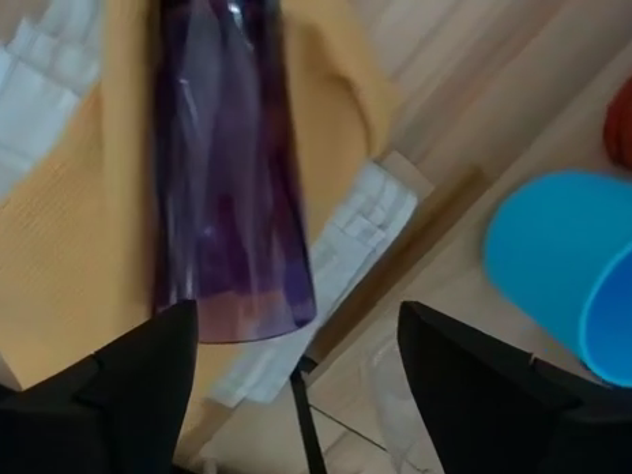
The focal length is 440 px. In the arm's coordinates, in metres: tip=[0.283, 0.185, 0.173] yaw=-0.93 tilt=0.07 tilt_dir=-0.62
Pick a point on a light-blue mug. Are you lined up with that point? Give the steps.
Light-blue mug: at (593, 240)
Spot straight below the gripper: (275, 221)
Gap right in the picture ≈ 0.133 m
Gap up in the picture ≈ -0.003 m
Picture right, in the arm's axes = (cos(yaw), sin(yaw)) = (cos(-0.93), sin(-0.93)) = (0.598, -0.802)
Picture up, in the arm's axes = (-sin(yaw), cos(yaw)) = (0.802, 0.598)
Move = gap right × picture right + gap up × picture up = 0.133 × (0.598, -0.802) + (-0.003) × (0.802, 0.598) = (0.077, -0.108) m
Target = tip + move = (0.283, 0.185) + (0.077, -0.108) = (0.360, 0.077) m
Length of the move = √(0.077² + (-0.108)²) = 0.133 m
Lined up (within 0.02 m)? 0.133 ≥ 0.02, so no
